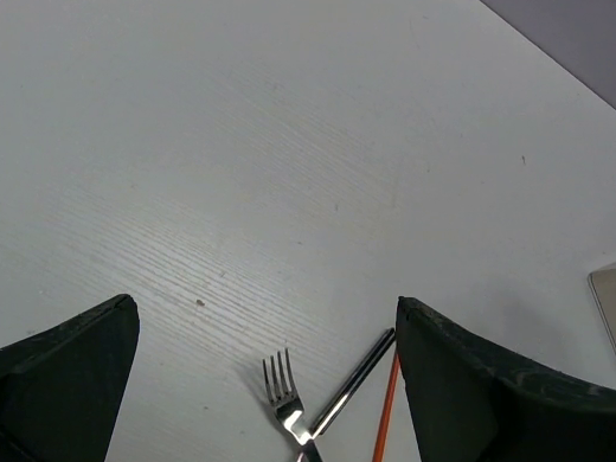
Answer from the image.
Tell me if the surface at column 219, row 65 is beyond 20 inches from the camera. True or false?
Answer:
False.
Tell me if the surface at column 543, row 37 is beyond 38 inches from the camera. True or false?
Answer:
False.
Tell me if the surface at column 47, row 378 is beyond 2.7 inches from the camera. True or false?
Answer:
True.
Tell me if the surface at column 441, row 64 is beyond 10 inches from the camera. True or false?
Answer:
True.
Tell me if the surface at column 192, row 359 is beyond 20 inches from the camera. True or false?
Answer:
False.
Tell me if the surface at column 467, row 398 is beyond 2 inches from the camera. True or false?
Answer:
True.
